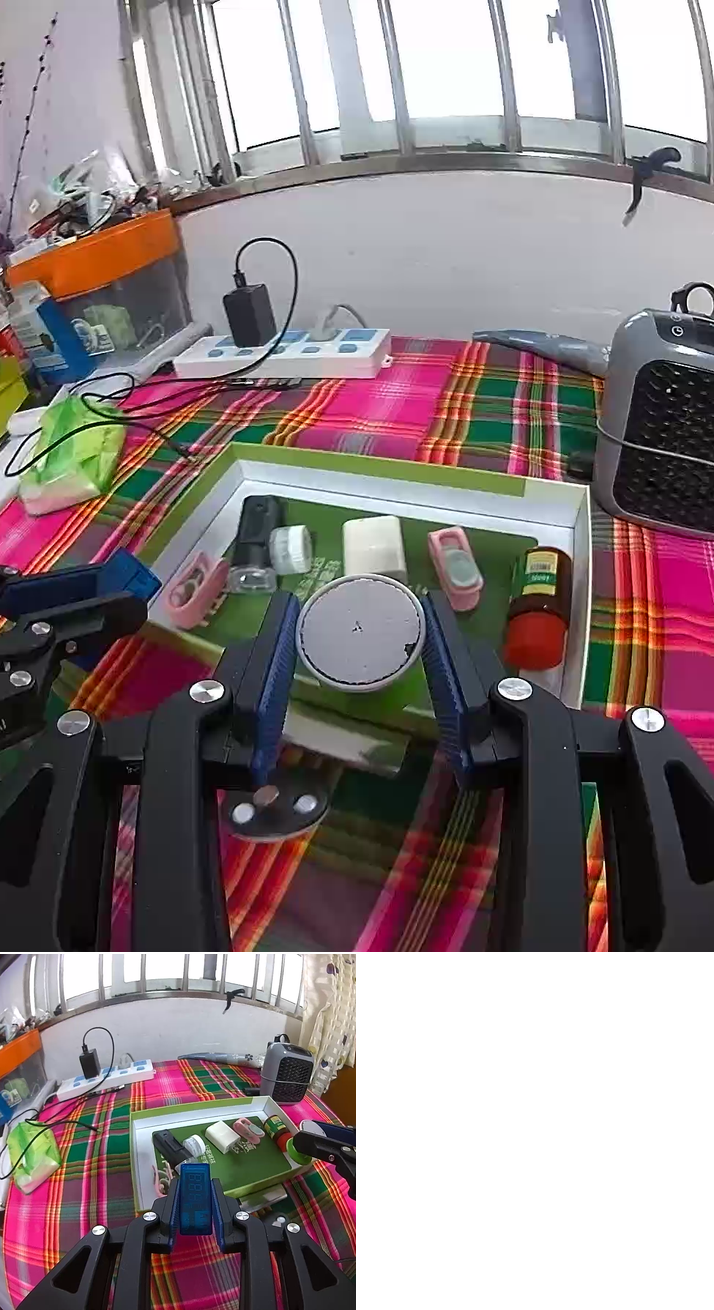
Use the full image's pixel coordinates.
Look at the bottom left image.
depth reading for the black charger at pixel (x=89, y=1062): 33 centimeters
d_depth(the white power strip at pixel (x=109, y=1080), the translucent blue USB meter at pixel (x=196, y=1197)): 25 centimeters
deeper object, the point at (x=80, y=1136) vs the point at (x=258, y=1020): The point at (x=258, y=1020)
